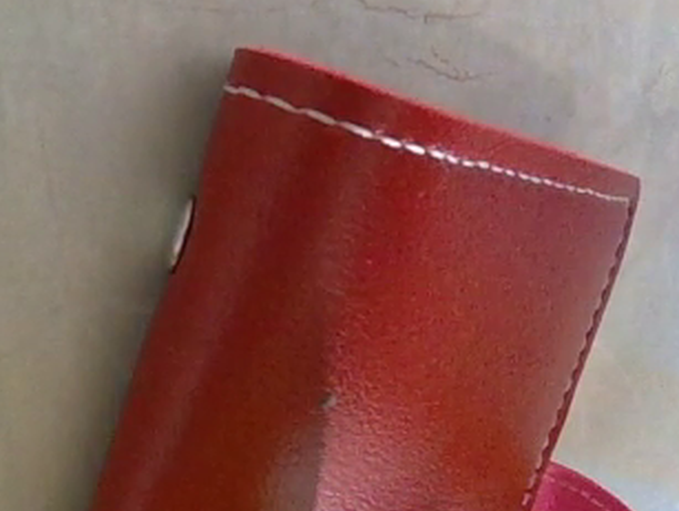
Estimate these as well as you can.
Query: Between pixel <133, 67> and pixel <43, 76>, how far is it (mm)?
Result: Approx. 8 mm
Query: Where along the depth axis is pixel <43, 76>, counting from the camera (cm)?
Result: Approx. 6.2 cm
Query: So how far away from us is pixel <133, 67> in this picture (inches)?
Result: Approx. 2.7 in
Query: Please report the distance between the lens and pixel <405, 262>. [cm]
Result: Approx. 8.3 cm
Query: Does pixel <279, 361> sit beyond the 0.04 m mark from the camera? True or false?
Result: True
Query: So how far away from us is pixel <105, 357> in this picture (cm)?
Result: Approx. 7.3 cm
